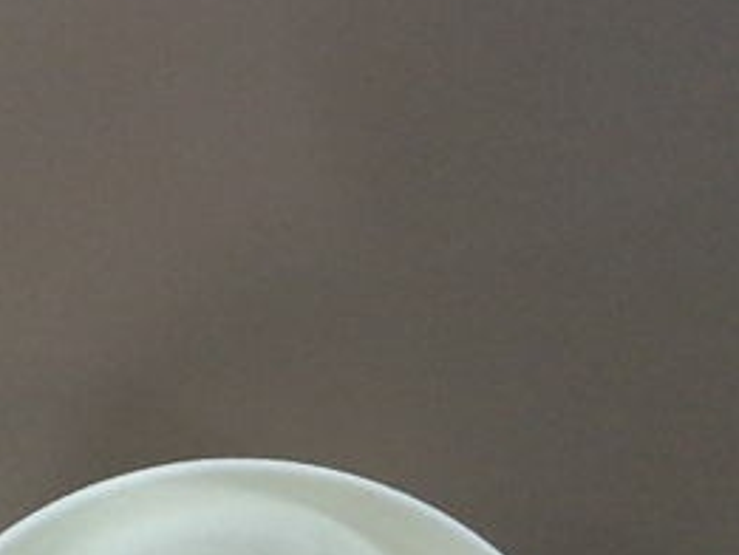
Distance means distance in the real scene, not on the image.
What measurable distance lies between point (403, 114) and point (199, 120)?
0.125 feet

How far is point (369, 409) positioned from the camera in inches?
9.59

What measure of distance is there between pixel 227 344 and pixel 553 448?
2.42 inches

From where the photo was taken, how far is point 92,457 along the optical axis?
0.780 feet

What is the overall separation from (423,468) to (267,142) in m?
0.066

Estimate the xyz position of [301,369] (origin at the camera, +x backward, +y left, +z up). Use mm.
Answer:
(-243, 13, -17)

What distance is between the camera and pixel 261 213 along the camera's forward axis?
0.243 metres

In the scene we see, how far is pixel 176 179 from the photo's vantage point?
242 millimetres

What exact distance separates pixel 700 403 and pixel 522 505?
3.7cm

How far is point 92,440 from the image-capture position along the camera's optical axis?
238 mm

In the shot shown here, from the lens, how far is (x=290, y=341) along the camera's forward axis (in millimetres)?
243

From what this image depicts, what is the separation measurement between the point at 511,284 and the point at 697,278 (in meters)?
0.034

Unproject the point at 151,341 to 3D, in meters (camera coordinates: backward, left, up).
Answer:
(-0.240, 0.040, -0.012)

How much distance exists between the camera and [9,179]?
23.8 centimetres

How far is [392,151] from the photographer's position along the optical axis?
0.809 ft

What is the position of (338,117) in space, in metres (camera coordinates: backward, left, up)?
(-0.246, 0.006, 0.030)

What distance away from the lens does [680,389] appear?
0.820 ft

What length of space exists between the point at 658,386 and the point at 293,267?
6.9cm

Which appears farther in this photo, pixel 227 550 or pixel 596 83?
pixel 596 83
